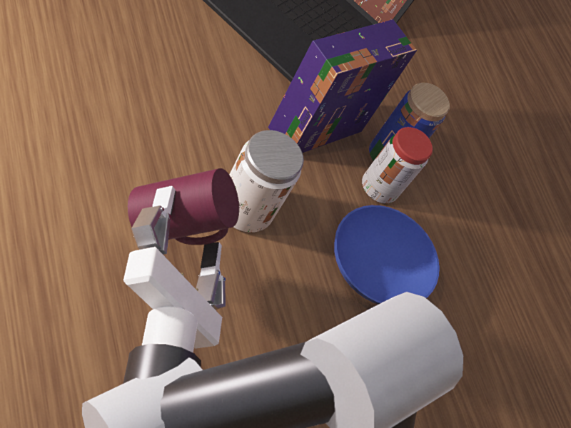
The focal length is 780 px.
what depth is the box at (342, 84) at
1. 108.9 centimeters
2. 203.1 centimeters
1. 108.9 centimeters

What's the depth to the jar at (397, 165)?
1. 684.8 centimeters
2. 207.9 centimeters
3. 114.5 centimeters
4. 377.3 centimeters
3. 114.5 centimeters

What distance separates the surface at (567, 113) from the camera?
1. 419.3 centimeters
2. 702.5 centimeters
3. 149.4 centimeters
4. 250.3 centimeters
3. 149.4 centimeters

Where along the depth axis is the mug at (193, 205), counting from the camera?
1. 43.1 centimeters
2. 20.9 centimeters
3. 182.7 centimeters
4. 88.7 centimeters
4. 88.7 centimeters

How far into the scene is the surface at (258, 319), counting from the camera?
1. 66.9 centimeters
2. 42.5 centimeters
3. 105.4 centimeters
3. 105.4 centimeters

